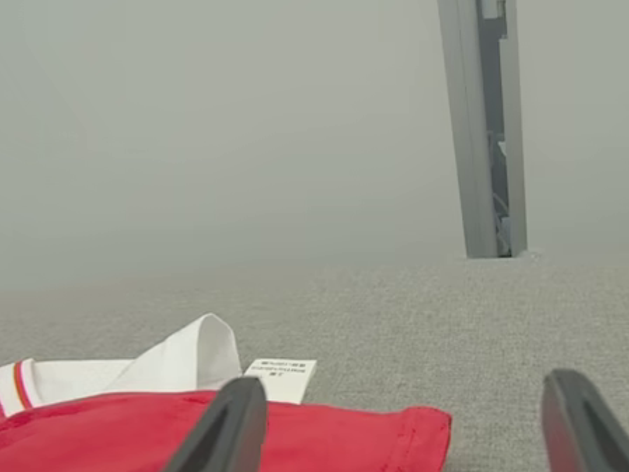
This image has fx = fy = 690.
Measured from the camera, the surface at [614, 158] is 27.3 inches away.
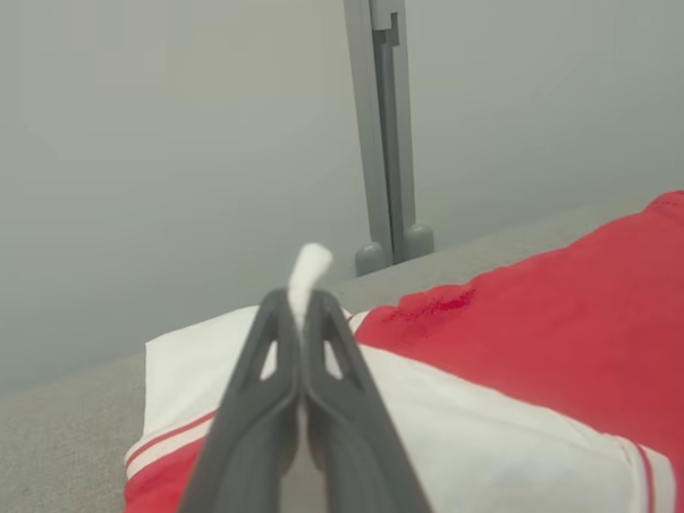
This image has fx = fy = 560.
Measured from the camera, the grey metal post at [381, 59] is 25.2 inches away.
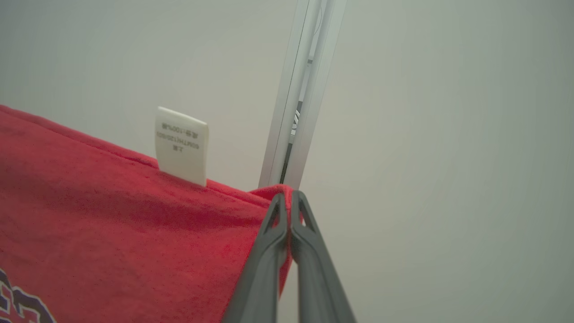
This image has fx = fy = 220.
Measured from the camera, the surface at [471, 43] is 11.3 inches away.
